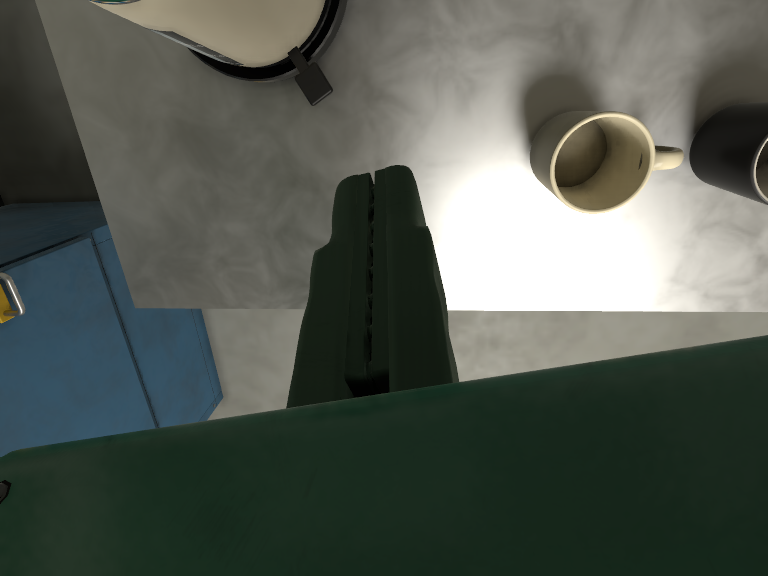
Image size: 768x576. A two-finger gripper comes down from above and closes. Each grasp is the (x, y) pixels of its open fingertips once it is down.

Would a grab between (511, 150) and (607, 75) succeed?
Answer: No

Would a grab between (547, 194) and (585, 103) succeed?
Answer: Yes

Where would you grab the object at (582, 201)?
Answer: [[545, 193], [592, 105]]

